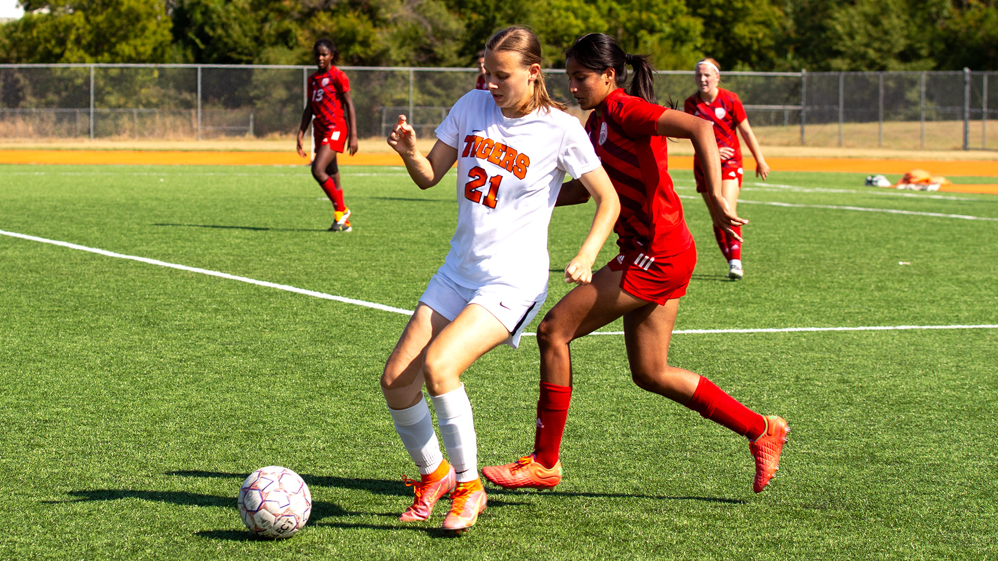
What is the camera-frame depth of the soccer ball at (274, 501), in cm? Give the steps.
Opposite edges: (237, 501), (311, 501)
Real size parallel to the image plane ~ 25.3 cm
Apparent size = 311 - 237 = 74 px
Focal length ~ 2040 px
Distance from the camera = focal length * real size / apparent size = 2040 * 25.3 / 74 = 697.5 cm
